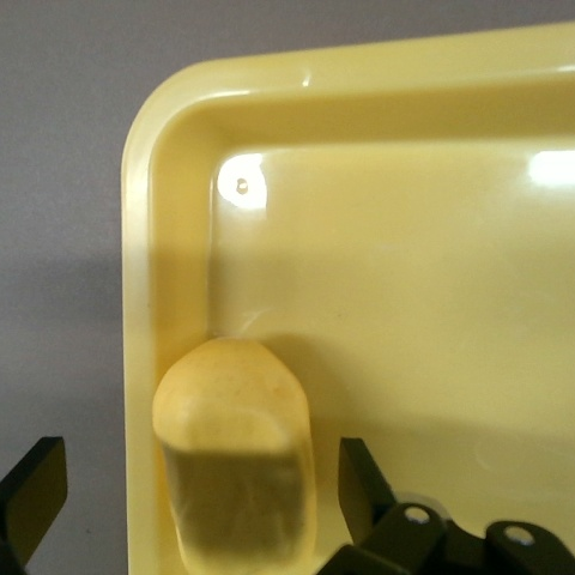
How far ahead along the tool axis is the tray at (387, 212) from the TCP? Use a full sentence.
Ignoring sideways offset, the tray at (387, 212) is ahead of the fingertips along the approach axis by 0.015 metres.
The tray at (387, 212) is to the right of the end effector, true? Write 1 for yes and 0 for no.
1
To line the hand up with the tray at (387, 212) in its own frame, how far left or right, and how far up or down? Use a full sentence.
To line the gripper up with the tray at (387, 212) in its own frame, it should move 0.068 metres right and 0.091 metres up.
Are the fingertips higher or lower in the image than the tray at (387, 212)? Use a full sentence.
The fingertips are lower in the image.
